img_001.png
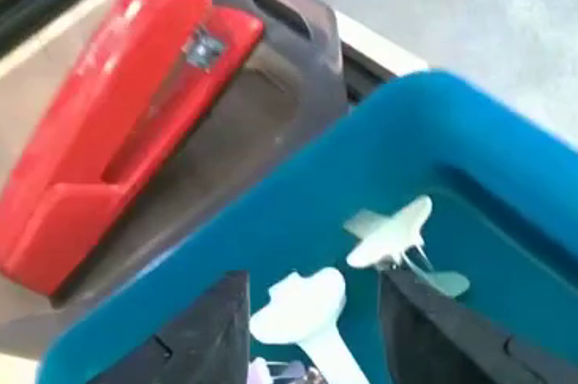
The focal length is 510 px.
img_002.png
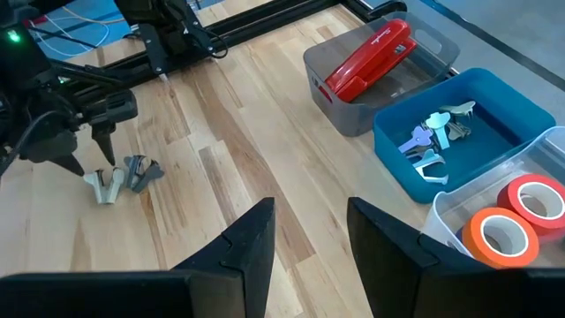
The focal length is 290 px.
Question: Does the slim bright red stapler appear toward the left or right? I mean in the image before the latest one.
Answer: Left

